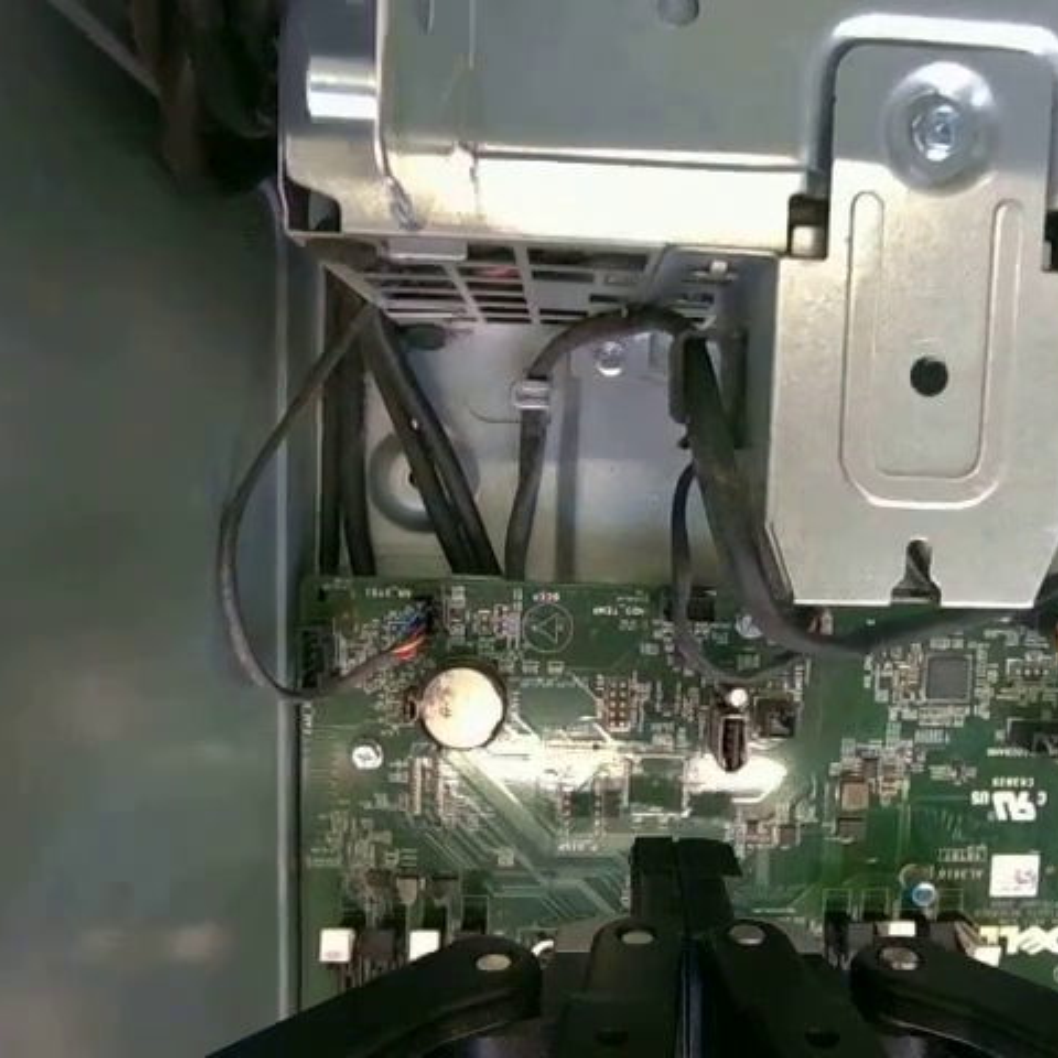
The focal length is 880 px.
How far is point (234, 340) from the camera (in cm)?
17.4
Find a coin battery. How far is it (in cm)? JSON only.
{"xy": [457, 702], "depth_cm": 21.2}
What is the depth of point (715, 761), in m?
0.222
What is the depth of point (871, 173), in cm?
13.0
